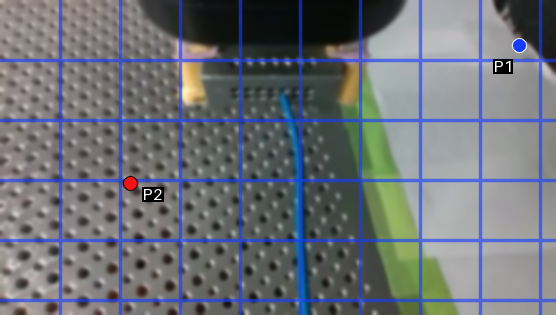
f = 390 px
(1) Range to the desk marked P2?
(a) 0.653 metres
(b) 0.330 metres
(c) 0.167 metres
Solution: b
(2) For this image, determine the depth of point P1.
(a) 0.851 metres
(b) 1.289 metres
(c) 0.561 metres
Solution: c
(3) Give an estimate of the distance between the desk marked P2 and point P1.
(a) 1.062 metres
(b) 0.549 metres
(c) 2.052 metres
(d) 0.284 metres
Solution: b
